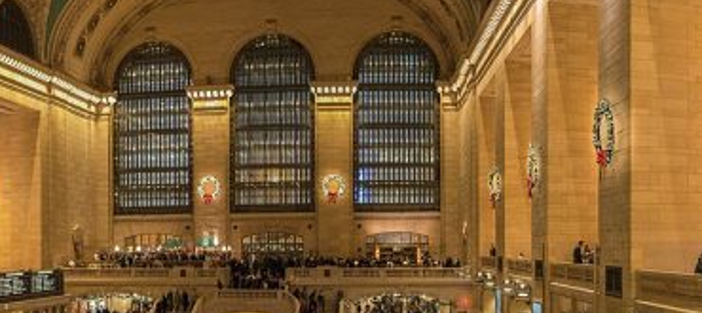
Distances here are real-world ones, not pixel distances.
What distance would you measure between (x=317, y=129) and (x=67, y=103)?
471 inches

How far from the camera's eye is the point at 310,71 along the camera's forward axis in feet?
155

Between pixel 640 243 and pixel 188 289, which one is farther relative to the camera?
pixel 188 289

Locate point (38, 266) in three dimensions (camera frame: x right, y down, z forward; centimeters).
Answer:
(-1280, 451, 3852)

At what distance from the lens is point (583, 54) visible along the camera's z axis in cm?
2199

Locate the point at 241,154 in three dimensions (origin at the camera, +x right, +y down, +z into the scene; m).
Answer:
(-5.50, -0.08, 47.71)

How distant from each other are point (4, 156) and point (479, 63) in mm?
20017

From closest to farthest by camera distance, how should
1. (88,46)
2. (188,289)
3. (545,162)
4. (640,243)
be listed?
(640,243) → (545,162) → (188,289) → (88,46)

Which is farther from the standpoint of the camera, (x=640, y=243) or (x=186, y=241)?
(x=186, y=241)

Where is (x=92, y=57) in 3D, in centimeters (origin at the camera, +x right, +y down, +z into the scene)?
(-1232, -467, 4515)

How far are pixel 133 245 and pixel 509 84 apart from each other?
84.5 feet

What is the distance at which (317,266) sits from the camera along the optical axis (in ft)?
126

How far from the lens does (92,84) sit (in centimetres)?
4593

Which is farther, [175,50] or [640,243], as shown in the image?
[175,50]

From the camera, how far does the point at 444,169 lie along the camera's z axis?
4643cm

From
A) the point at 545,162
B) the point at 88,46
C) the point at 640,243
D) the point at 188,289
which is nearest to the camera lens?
the point at 640,243

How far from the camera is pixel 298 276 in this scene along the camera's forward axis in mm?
37160

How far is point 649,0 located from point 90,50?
110 feet

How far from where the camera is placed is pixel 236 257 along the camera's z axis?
153ft

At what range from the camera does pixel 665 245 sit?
51.6 ft

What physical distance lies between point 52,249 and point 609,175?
2890 centimetres

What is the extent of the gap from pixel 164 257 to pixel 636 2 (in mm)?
31833

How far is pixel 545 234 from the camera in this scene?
22077 millimetres
